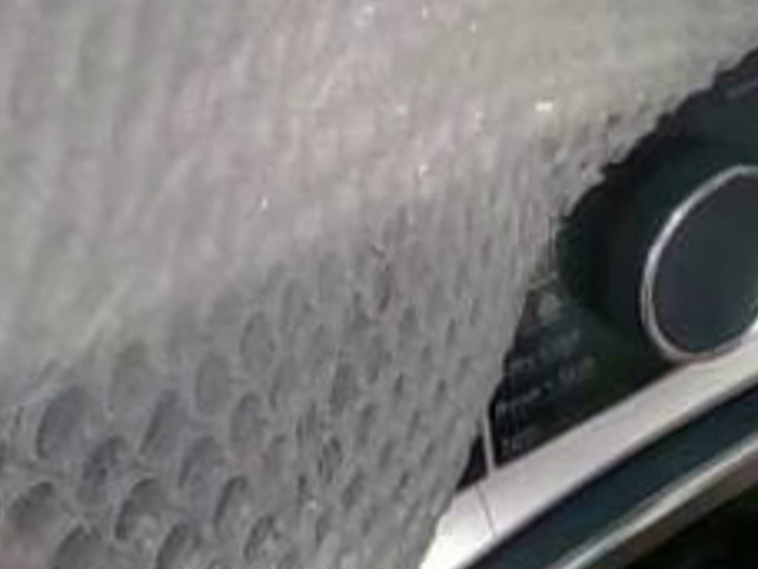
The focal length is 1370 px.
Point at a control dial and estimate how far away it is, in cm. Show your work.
Position in the image: (689, 244)
Edges: (632, 334), (743, 160)
Size in the image = √((743 - 632)² + (334 - 160)²) = 206 px
Physical size ≈ 4.7 cm
Depth = focal length · physical size / size in the image = 1370 · 4.7 / 206 = 31.3 cm
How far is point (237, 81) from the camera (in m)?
0.164
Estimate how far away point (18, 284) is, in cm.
13.8
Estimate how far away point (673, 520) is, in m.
0.399
